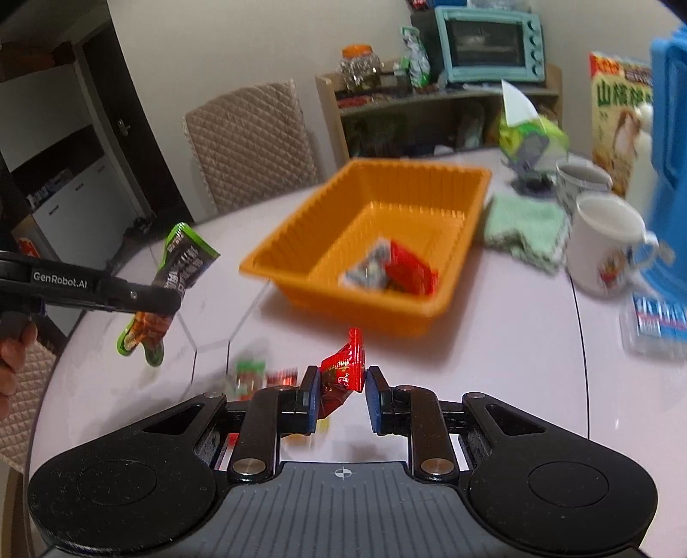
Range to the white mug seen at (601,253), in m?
Looks like 0.231 meters.

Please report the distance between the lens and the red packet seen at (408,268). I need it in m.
Close to 0.307 meters.

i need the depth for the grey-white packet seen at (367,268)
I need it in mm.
Around 341 millimeters.

